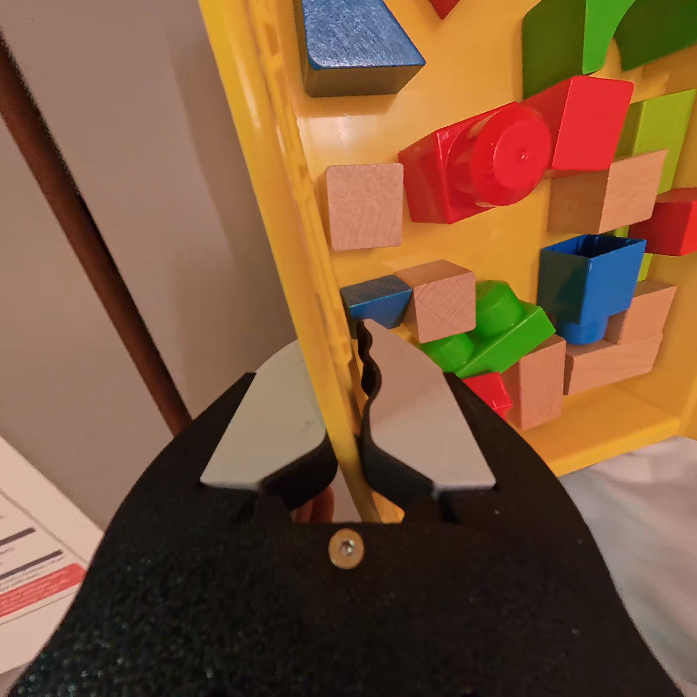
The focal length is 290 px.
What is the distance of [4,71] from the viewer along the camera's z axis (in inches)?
4.85

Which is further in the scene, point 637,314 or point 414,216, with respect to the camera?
point 637,314

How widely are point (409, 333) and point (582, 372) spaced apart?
11.2cm

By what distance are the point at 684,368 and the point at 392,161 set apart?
0.209m

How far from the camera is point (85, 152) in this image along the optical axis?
0.453 feet

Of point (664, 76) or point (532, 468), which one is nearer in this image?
point (532, 468)

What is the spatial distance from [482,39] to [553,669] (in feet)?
0.622

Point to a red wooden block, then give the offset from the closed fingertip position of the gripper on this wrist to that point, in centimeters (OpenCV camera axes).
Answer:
(668, 222), offset (15.3, -4.9, -0.3)

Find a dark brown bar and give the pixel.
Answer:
[86,241]

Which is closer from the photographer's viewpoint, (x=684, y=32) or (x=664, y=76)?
(x=684, y=32)

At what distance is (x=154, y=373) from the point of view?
18.5cm

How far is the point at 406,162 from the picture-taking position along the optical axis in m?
0.125

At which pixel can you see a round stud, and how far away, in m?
(486, 165), 0.090 m

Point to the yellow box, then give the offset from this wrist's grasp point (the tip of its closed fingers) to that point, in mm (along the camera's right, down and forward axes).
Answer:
(286, 233), offset (-12, -12, -83)

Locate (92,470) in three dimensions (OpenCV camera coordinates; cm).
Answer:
(-16.9, 8.1, 19.3)

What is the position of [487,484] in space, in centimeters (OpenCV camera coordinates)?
(3.0, 2.9, 6.3)

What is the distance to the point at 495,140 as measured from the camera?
0.086 m

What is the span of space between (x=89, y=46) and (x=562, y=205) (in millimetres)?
229

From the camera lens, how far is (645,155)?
0.411 feet

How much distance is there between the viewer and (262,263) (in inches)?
7.01

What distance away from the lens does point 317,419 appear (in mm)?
78
